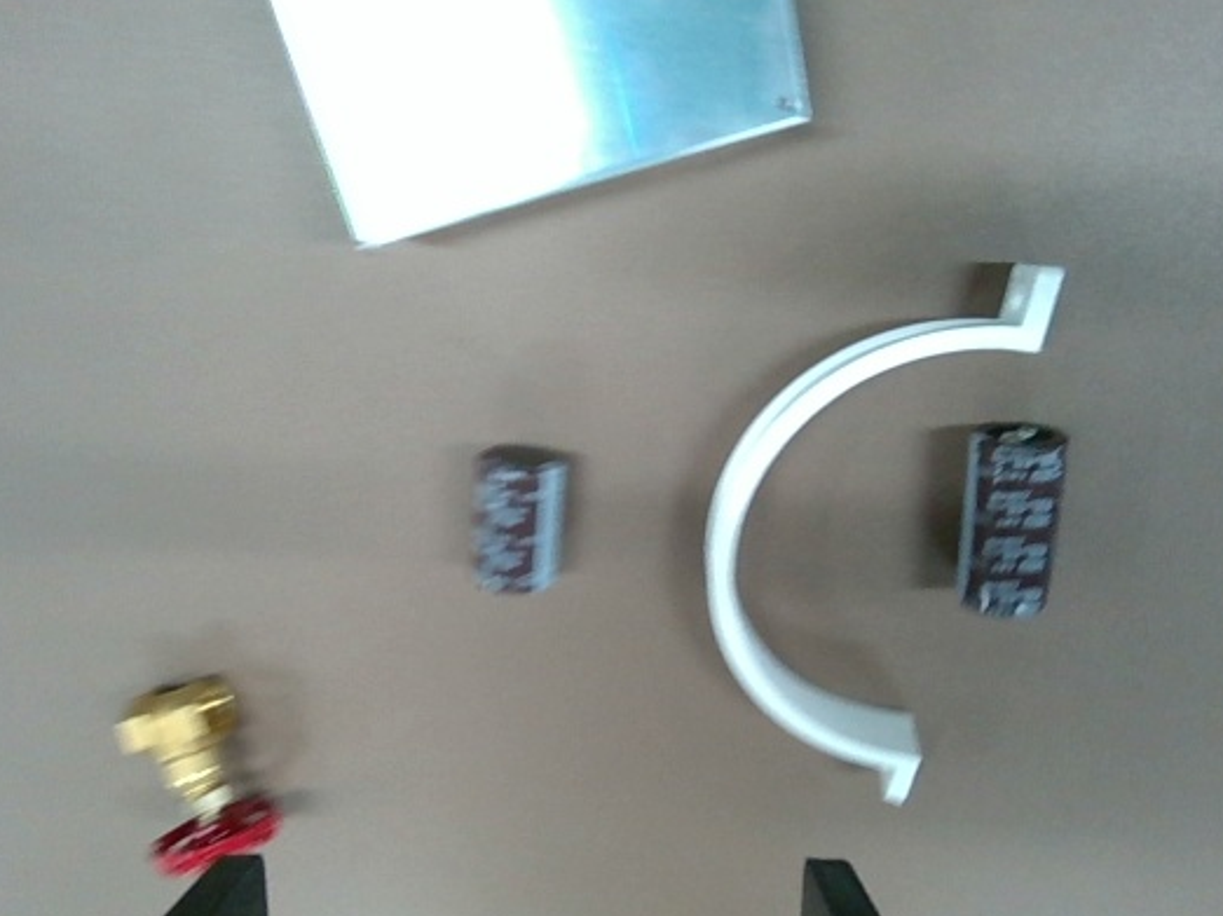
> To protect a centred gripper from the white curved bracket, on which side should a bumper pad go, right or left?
right
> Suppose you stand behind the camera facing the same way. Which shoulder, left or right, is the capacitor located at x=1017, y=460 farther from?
left
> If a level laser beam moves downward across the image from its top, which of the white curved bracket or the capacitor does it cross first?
the capacitor
